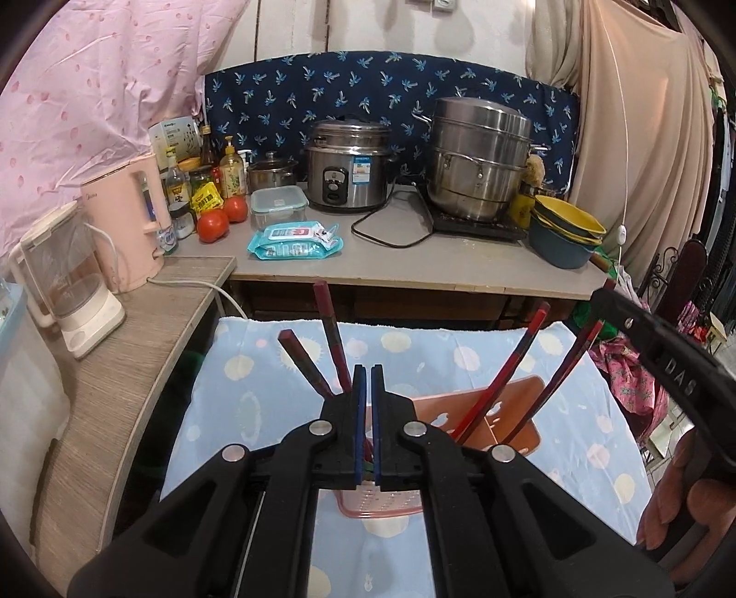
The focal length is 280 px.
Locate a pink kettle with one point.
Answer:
(129, 221)

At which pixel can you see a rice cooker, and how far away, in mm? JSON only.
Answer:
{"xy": [347, 168], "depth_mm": 691}

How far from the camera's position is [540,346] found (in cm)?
45.1

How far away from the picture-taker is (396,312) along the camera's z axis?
2.319 ft

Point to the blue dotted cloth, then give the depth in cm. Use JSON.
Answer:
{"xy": [258, 382], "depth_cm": 35.3}

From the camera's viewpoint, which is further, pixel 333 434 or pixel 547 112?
pixel 547 112

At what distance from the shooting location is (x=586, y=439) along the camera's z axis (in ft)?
0.96

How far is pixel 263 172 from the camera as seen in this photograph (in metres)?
0.83

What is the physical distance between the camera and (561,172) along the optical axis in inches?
31.69

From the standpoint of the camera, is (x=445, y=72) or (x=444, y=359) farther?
(x=445, y=72)

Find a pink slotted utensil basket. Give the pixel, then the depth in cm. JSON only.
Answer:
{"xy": [515, 405], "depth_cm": 24.0}

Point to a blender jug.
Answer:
(65,285)

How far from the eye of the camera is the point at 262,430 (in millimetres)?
299

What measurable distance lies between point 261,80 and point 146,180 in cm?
68.1

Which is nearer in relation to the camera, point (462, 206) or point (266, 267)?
point (266, 267)

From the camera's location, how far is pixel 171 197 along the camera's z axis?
25.15 inches

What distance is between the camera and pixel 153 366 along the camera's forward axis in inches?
11.87

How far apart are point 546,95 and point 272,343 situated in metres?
1.20

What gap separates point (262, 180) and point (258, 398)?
76.5 cm

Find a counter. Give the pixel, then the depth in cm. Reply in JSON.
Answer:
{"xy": [414, 267], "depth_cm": 58.6}

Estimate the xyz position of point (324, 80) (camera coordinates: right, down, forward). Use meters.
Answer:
(-0.154, -0.749, 0.753)

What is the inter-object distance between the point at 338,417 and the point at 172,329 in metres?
0.40

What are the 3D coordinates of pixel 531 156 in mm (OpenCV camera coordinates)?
(516, -452, 707)
